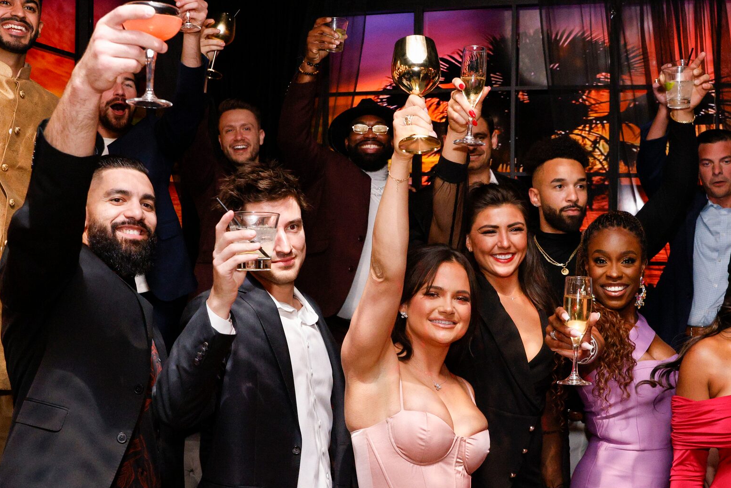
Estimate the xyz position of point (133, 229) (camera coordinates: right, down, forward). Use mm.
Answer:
(-616, -38, 2393)

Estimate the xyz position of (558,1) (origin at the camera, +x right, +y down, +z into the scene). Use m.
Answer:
(1.18, -1.47, 5.29)

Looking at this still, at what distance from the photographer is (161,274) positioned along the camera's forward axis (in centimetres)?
364

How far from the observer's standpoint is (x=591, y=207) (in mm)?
5335

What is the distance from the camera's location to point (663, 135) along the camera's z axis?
12.4 feet

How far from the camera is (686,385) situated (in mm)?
2457

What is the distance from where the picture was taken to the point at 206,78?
11.5 feet

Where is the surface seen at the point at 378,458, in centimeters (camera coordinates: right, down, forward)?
(3, 56, 226)

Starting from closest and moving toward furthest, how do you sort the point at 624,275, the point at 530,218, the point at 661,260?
the point at 624,275 → the point at 530,218 → the point at 661,260

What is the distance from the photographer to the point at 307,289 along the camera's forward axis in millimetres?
4102

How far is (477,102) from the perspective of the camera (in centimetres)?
247

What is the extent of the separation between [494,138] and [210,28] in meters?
1.40

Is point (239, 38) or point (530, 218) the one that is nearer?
point (530, 218)

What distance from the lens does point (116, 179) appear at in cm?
242

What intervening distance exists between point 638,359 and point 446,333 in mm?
742

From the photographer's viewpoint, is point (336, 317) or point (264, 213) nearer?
point (264, 213)

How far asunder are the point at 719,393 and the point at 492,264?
82 centimetres

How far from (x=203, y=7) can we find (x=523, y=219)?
118cm

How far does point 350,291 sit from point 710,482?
187 cm

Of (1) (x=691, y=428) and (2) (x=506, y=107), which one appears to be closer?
(1) (x=691, y=428)

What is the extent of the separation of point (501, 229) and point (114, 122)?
68.2 inches

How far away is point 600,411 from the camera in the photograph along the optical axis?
272 cm

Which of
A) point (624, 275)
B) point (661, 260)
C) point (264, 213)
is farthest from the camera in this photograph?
point (661, 260)
